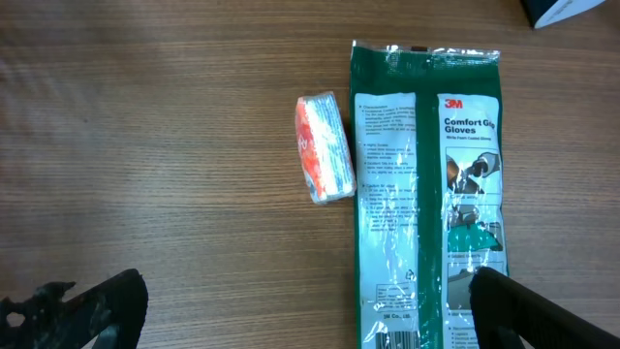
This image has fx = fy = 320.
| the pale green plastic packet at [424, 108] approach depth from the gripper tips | 19.2 centimetres |
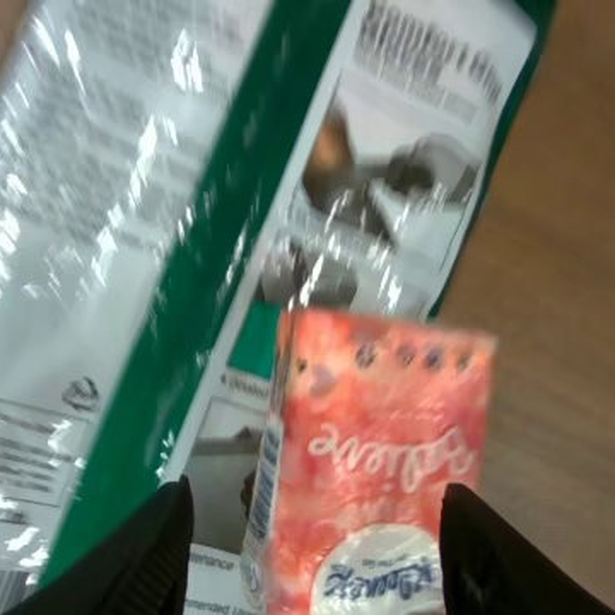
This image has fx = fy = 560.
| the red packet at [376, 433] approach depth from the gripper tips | 3.2 centimetres |
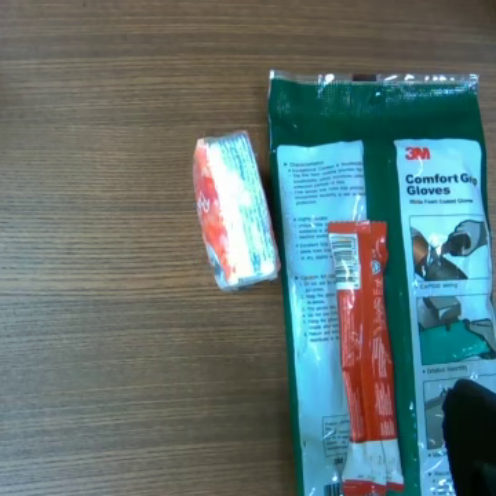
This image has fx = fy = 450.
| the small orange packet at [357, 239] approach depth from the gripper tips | 15.9 centimetres |
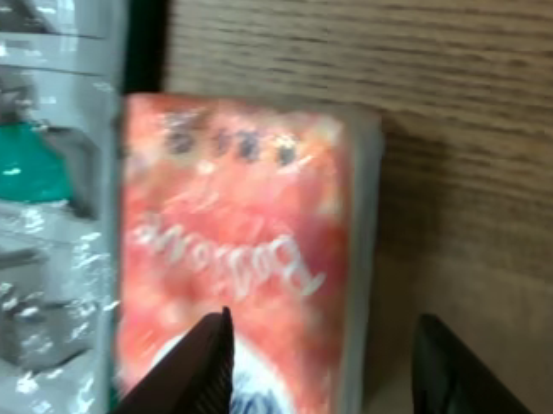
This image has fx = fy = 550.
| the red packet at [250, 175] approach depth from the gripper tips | 2.3 centimetres |
